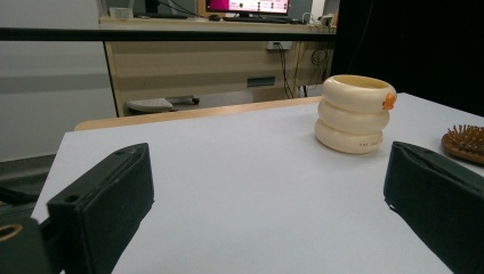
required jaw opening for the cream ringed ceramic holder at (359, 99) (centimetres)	9.7
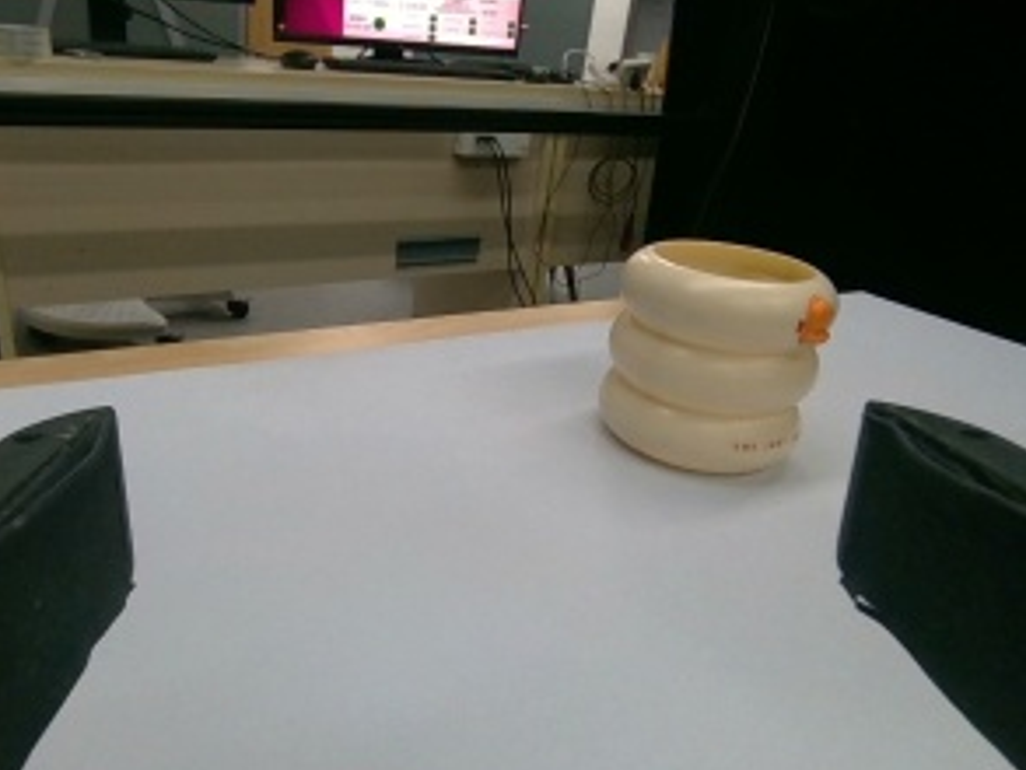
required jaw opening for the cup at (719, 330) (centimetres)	9.8
